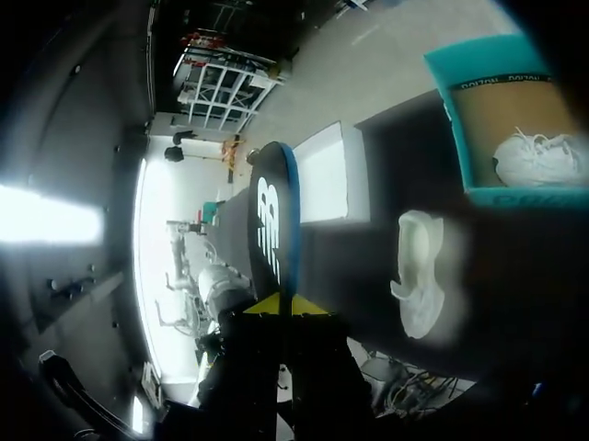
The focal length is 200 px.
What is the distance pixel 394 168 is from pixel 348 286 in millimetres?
378

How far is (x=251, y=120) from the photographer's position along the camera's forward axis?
13.272 feet

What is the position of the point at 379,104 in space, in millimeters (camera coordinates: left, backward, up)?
(-749, -1254, 965)

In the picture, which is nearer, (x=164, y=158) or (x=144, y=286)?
(x=144, y=286)

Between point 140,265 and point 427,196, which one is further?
point 140,265

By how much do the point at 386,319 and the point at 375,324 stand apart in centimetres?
4.7

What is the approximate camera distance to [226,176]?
4619mm

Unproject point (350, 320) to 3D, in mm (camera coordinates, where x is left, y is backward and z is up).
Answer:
(-198, -545, -316)

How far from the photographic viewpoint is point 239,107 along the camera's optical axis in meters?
3.59

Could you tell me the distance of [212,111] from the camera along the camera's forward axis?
4006 millimetres

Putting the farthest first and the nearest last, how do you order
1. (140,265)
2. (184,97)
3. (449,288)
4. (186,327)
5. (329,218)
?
(140,265) > (184,97) > (186,327) > (329,218) > (449,288)

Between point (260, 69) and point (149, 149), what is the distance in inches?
129.03

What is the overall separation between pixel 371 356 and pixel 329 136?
1.53 m

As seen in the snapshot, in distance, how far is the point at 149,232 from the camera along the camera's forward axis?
3.66 meters

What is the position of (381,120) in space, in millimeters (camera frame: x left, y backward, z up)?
(-273, -468, 297)

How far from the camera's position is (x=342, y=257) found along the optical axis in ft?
1.97

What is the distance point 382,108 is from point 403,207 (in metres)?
1.28

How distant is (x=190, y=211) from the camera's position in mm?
4140

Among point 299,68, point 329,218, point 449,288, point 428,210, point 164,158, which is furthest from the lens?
point 164,158

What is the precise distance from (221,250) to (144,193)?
3.04 metres

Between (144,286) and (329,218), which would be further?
(144,286)

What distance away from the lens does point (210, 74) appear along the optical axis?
112.11 inches

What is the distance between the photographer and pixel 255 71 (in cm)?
246.6
